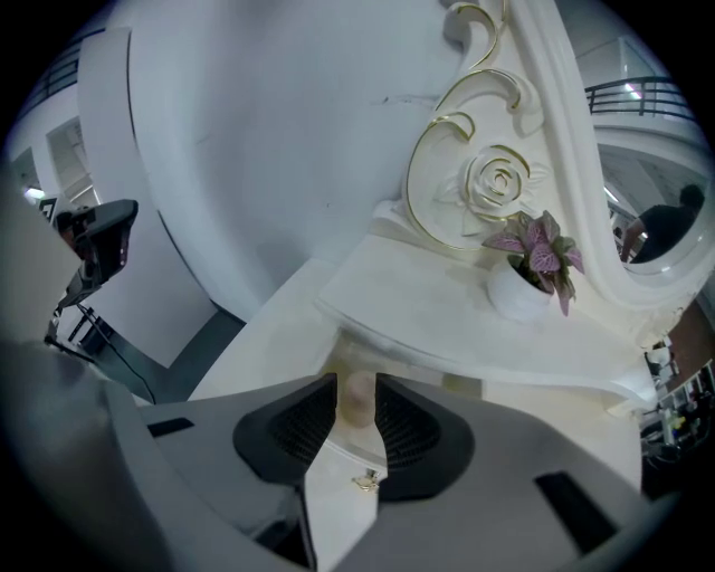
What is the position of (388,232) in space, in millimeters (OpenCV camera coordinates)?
(36, -67, 197)

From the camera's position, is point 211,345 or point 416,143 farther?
point 211,345

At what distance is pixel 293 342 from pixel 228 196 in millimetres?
355

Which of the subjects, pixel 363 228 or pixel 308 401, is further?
pixel 363 228

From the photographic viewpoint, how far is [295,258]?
1.144 ft

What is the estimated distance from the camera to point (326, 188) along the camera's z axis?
222 mm

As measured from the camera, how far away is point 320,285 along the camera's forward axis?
28.1 cm

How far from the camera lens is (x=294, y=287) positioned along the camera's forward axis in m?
0.275

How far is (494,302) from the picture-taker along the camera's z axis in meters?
0.128

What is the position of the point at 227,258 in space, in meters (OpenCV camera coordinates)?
(-0.443, -0.098, 0.479)

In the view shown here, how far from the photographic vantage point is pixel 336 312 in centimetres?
13.6

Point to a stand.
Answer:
(101, 246)

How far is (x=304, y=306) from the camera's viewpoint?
0.247 meters

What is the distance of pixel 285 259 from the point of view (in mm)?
364

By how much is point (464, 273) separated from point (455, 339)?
78 mm

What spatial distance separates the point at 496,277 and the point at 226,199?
0.501 metres

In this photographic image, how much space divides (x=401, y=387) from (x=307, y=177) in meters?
0.276

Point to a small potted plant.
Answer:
[534,251]

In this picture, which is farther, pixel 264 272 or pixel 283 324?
pixel 264 272
